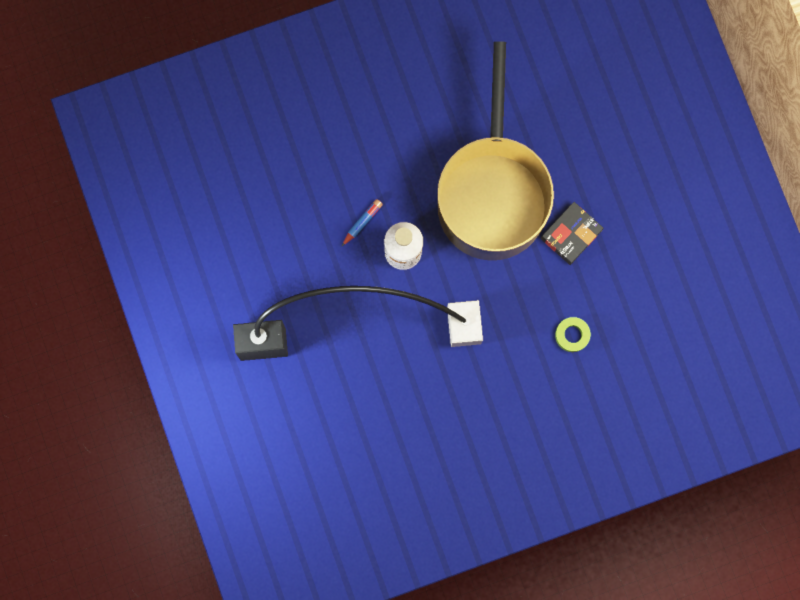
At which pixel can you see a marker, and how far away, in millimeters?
[363,221], 3181 millimeters

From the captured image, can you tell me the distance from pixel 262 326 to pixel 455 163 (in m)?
0.452

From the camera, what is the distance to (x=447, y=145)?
3.219 meters

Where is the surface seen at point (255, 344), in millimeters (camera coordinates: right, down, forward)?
(-246, 76, 3042)

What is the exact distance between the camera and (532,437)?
3143mm

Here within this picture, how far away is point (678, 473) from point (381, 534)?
531mm

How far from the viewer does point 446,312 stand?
308.0cm

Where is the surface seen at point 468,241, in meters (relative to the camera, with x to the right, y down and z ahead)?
(0.122, -0.104, 3.189)

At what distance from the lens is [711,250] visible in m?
3.194

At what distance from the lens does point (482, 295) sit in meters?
3.179

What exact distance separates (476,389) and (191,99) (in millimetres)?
732

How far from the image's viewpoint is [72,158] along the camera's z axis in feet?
10.534

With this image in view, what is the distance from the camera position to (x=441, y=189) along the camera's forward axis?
3.174 m

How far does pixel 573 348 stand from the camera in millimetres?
3147

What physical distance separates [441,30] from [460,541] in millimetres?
920
